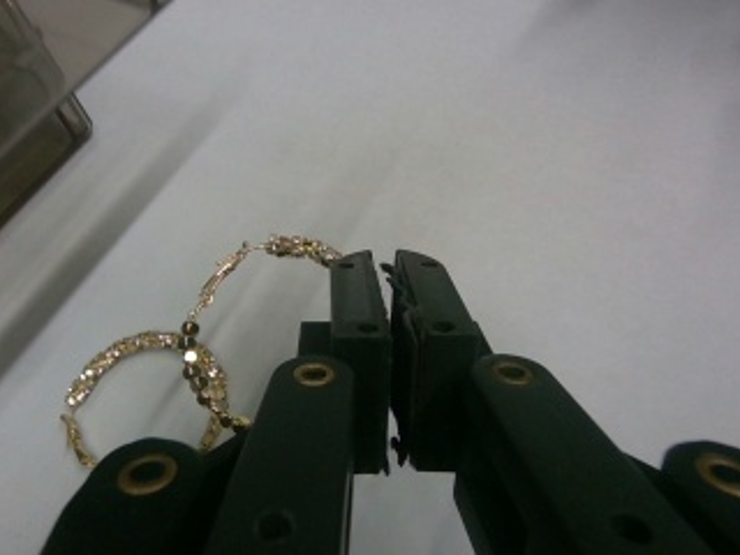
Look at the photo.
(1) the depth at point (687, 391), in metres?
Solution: Approx. 0.137 metres.
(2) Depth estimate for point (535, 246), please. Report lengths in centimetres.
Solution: Approx. 15.9 centimetres.
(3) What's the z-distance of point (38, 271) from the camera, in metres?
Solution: Approx. 0.155 metres.
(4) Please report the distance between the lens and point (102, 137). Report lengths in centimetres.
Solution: Approx. 18.5 centimetres.
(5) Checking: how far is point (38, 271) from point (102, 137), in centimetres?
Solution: Approx. 6.0 centimetres.
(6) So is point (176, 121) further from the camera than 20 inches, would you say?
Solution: No.
